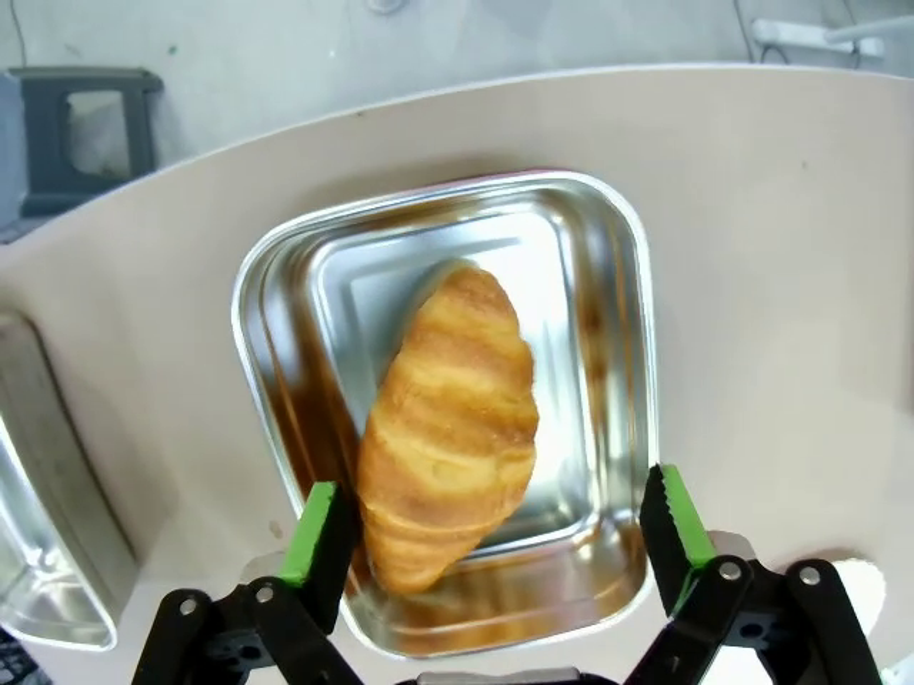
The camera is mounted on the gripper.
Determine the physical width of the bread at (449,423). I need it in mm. 63
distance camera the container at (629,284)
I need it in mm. 158
